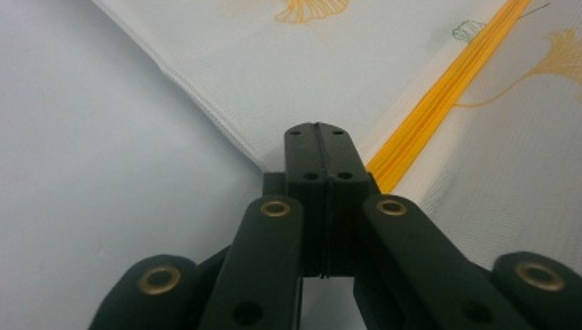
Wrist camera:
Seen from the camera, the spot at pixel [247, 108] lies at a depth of 10 centimetres.
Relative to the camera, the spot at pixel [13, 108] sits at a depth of 10 centimetres.
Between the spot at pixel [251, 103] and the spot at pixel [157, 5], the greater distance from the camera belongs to the spot at pixel [157, 5].
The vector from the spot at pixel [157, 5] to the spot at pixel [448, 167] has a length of 12 centimetres.
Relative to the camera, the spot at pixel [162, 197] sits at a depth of 9 centimetres.
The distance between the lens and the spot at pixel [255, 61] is 12 centimetres.
